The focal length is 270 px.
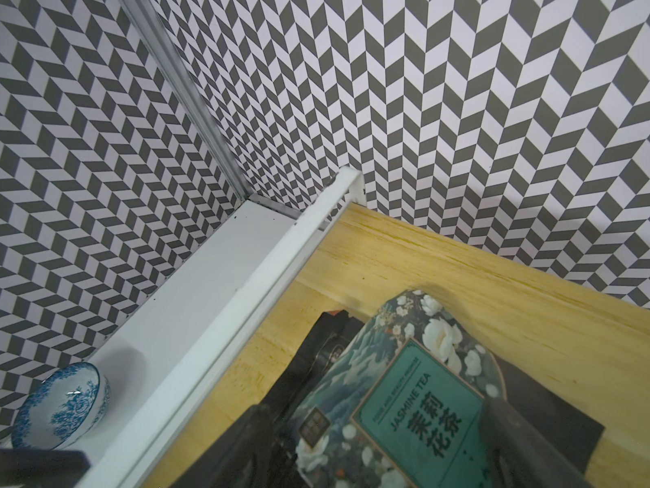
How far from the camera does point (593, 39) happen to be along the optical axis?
18.6 centimetres

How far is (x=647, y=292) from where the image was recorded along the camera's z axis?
279 mm

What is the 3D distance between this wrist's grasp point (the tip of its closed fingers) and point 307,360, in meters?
0.04

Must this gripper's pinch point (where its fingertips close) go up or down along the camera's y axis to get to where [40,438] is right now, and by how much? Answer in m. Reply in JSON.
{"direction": "down", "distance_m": 0.206}

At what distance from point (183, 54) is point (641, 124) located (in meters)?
0.60

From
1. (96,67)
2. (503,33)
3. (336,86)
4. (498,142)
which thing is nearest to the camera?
(503,33)

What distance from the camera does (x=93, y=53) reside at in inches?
18.13

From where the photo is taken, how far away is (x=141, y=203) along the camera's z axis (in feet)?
1.89

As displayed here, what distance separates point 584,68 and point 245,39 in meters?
0.38

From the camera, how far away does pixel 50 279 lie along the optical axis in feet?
1.66

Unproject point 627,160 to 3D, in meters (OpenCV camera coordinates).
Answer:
(0.270, -0.071, 0.214)

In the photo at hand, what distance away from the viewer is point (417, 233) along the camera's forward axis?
15.6 centimetres

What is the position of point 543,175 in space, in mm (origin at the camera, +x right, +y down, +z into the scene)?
(234, -69, 267)

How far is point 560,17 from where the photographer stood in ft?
0.63

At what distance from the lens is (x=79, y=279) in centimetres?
53.6

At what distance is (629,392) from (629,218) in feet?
0.84

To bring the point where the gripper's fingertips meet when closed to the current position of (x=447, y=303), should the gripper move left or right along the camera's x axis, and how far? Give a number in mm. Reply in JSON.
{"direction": "right", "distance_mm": 48}

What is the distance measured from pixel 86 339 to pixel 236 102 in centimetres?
50.2

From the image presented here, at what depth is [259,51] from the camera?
0.39 metres

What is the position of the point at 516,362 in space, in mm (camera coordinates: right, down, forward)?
(81, 47, 105)

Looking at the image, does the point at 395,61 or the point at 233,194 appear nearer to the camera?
the point at 395,61

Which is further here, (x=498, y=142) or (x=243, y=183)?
(x=243, y=183)

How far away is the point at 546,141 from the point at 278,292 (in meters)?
0.29

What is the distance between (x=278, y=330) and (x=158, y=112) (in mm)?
556

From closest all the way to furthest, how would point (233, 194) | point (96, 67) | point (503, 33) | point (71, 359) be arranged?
point (503, 33)
point (96, 67)
point (71, 359)
point (233, 194)

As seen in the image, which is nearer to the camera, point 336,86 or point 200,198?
point 336,86

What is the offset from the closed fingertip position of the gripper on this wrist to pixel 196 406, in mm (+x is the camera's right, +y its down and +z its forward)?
(-63, 6, 21)
